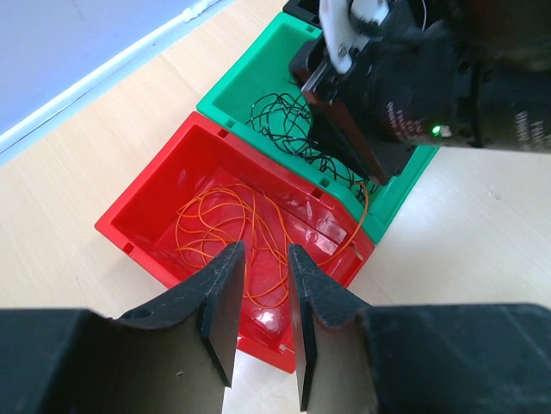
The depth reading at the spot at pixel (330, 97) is 168mm.
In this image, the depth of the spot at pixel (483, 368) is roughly 31mm.
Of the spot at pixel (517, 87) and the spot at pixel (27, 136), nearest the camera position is the spot at pixel (517, 87).
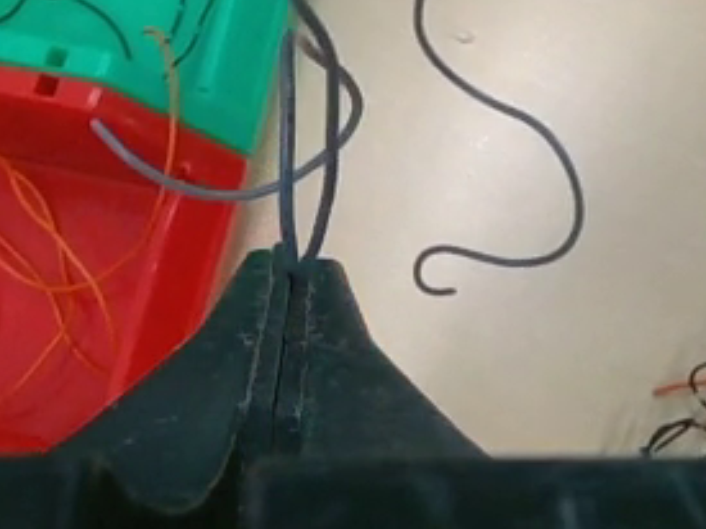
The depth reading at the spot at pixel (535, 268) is 363mm.
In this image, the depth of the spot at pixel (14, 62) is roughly 304mm.
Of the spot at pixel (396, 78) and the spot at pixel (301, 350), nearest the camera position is the spot at pixel (301, 350).
